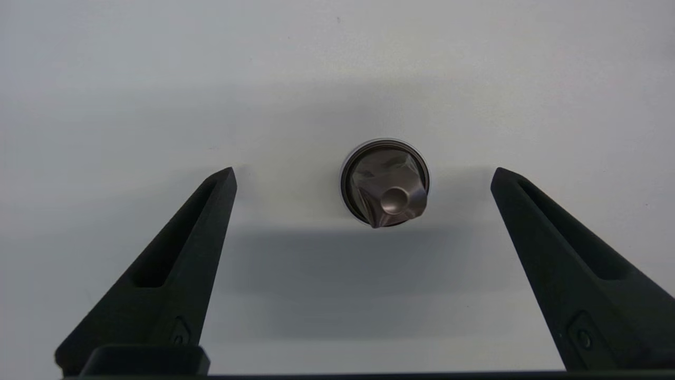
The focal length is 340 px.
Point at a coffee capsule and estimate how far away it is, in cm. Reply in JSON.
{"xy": [385, 184], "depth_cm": 10.9}
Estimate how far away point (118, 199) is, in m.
0.137
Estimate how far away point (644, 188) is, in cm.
13.9
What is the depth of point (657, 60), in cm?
12.9
